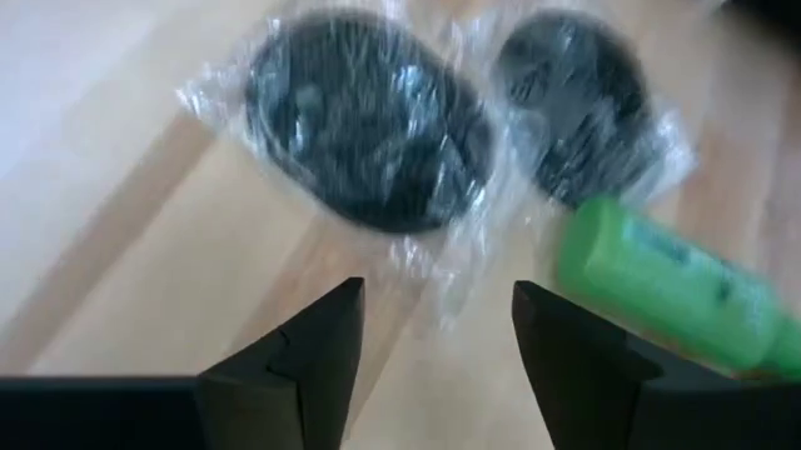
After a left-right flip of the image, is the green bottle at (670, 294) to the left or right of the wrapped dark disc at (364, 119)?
Left
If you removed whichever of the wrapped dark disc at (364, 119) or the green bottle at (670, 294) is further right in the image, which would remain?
The wrapped dark disc
